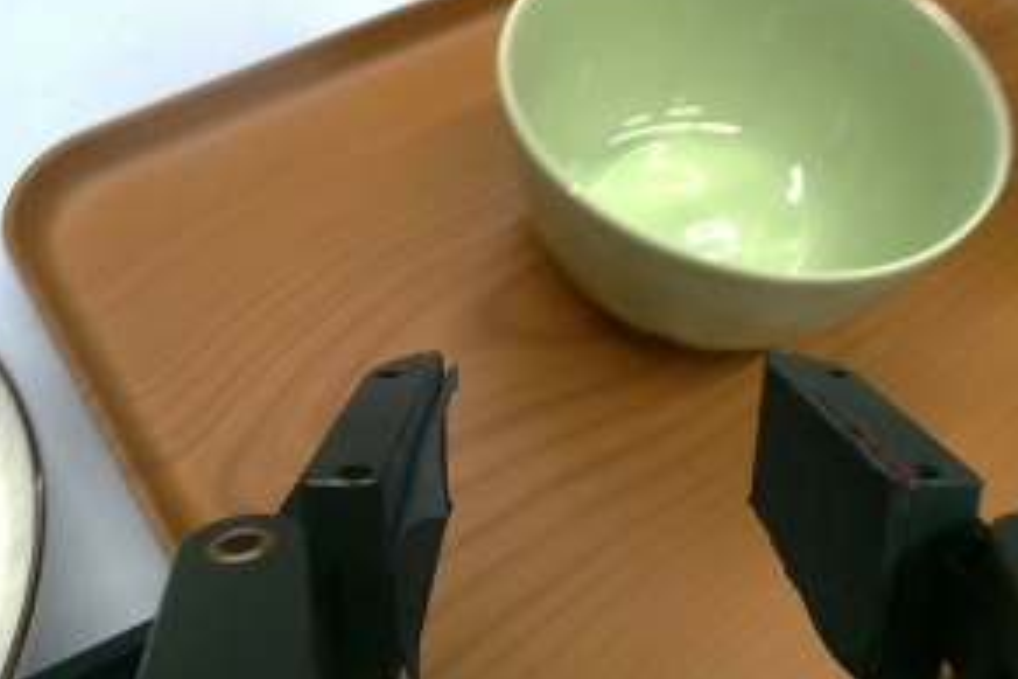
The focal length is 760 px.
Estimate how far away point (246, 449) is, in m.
0.193
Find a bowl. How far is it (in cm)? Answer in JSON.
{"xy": [757, 103], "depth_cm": 23.6}
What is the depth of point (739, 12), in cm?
22.1
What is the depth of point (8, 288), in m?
0.211
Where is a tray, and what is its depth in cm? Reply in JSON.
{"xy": [271, 236], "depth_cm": 22.5}
